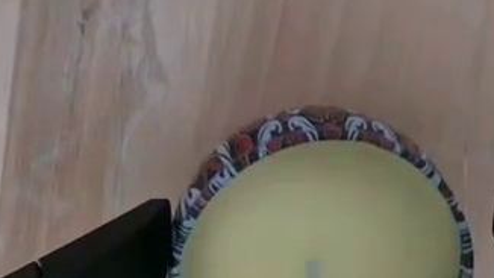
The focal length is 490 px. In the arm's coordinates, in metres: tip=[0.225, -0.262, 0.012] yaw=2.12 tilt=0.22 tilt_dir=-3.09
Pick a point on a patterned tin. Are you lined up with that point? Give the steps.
Patterned tin: pixel (318, 259)
Going straight down, the gripper lands at: (329, 212)
Offset right in the image ≈ -0.003 m
Offset up in the image ≈ -0.007 m
Image right, in the arm's axes = (cos(yaw), sin(yaw)) = (cos(2.12), sin(2.12)) = (-0.522, 0.853)
Image up, in the arm's axes = (-sin(yaw), cos(yaw)) = (-0.853, -0.522)
Move = offset right × image right + offset up × image up = -0.003 × (-0.522, 0.853) + (-0.007) × (-0.853, -0.522) = (0.008, 0.001) m
Goal = tip + move = (0.225, -0.262) + (0.008, 0.001) = (0.233, -0.261) m
Length of the move = √(0.008² + 0.001²) = 0.008 m
Lined up (within 0.02 m)? 0.008 < 0.02, so yes
